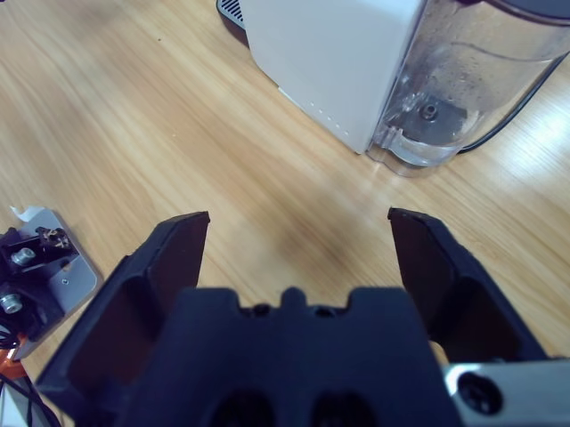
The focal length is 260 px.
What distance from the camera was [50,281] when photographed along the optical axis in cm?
24.7

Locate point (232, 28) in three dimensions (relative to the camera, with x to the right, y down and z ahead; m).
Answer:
(-0.074, -0.243, 0.324)

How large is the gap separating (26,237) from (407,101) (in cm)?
37.2

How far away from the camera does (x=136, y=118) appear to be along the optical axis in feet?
0.995

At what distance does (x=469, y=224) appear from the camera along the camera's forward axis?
0.821 ft

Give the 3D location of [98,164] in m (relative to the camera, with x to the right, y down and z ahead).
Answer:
(-0.214, -0.068, 0.290)

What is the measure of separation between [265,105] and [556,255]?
324 mm

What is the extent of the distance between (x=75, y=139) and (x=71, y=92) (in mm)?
70

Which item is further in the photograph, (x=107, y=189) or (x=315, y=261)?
(x=107, y=189)

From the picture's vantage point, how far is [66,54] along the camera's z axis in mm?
338

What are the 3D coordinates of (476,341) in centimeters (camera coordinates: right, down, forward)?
(4.9, 3.1, 7.0)

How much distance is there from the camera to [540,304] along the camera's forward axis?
0.748 ft

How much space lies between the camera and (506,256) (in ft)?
0.789

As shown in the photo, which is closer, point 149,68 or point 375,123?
point 375,123

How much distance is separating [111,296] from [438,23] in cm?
18.2

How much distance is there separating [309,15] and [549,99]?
286 mm

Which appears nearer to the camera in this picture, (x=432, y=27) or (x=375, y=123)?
(x=432, y=27)

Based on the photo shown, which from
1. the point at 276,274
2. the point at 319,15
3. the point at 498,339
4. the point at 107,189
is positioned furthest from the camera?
the point at 107,189

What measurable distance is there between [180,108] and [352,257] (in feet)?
0.833

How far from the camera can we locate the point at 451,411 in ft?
0.128

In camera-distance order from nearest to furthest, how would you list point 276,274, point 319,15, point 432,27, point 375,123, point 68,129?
point 432,27
point 319,15
point 375,123
point 276,274
point 68,129

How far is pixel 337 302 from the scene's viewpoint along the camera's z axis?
0.239 meters

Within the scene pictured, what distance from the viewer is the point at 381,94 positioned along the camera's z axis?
0.624 feet
